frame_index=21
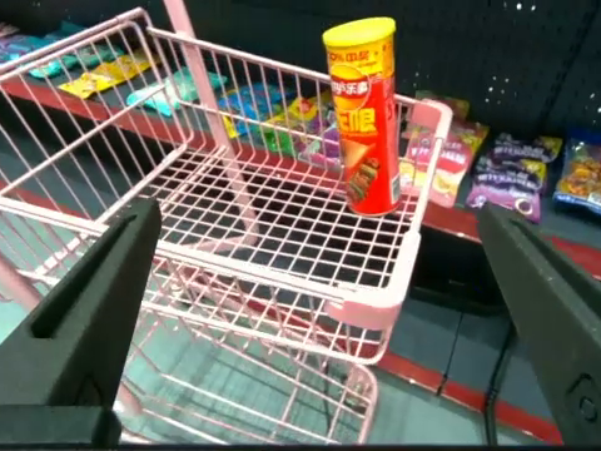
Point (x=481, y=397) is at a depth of 85.2 cm.
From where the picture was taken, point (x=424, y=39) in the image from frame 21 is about 80.3 cm away.
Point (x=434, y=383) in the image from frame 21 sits 88.7 cm from the camera.
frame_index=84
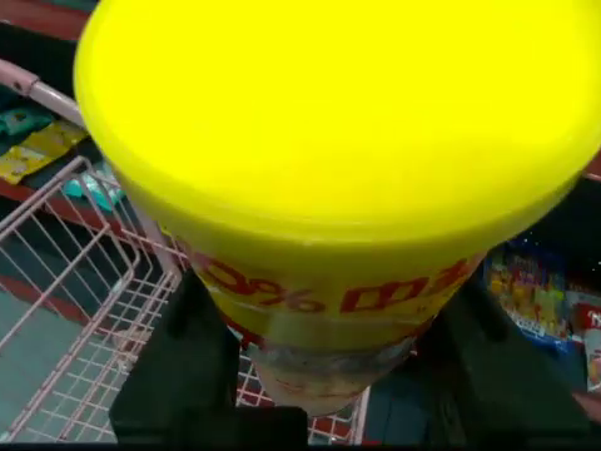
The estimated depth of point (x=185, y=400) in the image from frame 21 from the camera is 93.4 cm.
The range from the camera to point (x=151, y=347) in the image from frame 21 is 102.4 cm.
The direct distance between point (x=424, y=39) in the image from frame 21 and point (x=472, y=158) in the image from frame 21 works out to 26.9 cm.
